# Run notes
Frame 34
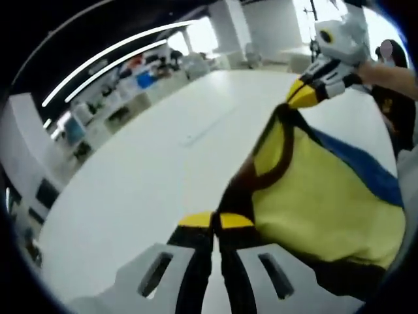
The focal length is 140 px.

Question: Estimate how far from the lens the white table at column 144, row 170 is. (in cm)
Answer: Estimated at 36.2 cm.

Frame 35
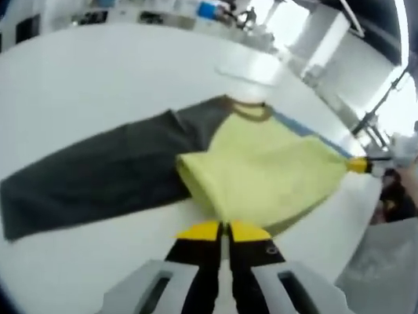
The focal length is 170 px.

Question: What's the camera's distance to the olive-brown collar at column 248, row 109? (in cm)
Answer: The depth is 36.3 cm.

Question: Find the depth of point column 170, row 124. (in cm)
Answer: It's roughly 25.6 cm from the lens.

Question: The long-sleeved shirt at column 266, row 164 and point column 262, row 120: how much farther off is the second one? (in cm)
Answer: Estimated 10.0 cm.

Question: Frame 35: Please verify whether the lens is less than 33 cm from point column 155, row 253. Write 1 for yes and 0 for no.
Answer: 1

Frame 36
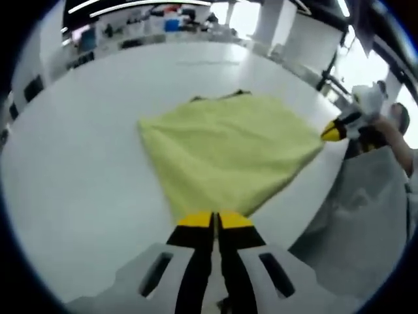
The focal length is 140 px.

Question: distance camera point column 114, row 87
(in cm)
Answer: That's 28.5 cm.

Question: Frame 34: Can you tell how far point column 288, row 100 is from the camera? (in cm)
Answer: I'd say 17.6 cm.

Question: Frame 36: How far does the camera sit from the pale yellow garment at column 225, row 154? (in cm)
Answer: The depth is 20.4 cm.

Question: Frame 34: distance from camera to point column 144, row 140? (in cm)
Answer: Depth: 49.0 cm.

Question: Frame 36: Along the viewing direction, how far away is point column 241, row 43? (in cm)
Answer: Looks like 201.7 cm.

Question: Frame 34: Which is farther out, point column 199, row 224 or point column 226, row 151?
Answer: Point column 226, row 151 is the more distant one.

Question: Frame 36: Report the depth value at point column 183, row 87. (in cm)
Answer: It's 30.9 cm away.

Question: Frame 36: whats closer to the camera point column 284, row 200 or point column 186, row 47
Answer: Going with point column 284, row 200.

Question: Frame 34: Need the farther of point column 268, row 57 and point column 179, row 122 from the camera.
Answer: The farther one is point column 268, row 57.

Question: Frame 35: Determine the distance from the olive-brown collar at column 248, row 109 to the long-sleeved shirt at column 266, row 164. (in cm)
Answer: Roughly 16.1 cm.

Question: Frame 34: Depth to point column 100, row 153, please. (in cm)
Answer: Around 57.4 cm.

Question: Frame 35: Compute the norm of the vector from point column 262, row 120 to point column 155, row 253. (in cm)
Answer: Best guess: 33.2 cm.

